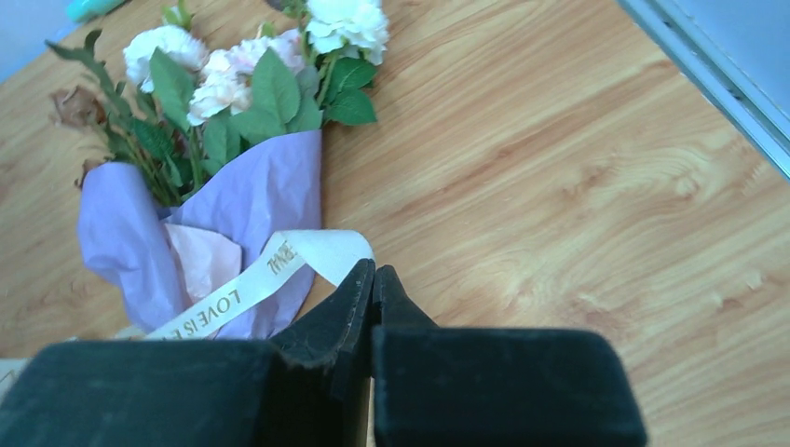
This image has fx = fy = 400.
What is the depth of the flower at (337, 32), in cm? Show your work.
Actual size ≈ 6.6 cm
Opposite edges: (307, 32), (388, 32)
Size in the image = 388 - 307 = 81 px
Distance = focal length * actual size / size in the image = 400 * 6.6 / 81 = 32.6 cm
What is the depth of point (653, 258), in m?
0.282
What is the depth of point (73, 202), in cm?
44.7
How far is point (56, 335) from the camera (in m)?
0.409
